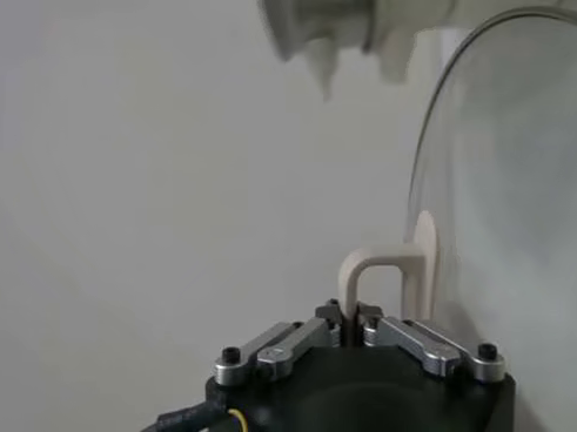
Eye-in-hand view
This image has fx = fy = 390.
What's the camera depth reading for the spot at pixel column 65, row 78? (Unit: millimetres) -> 668 mm
I want to know how far the spot at pixel column 107, row 89 is from the camera. (Unit: millimetres) -> 664 mm
Is the camera closer to the spot at pixel column 287, row 24 than to the spot at pixel column 6, row 409? Yes or no? -> yes
Judge whether the spot at pixel column 146, row 87 lies more than 300 mm away from the camera. Yes or no? -> yes
What's the distance from my viewpoint to the spot at pixel column 6, row 161? (Unit: millimetres) -> 709 mm
From the camera, how far is the spot at pixel column 167, row 297? (Unit: millimetres) -> 735 mm
Distance from the spot at pixel column 287, row 24 to the spot at pixel column 6, row 409? (Unit: millimetres) -> 938 mm
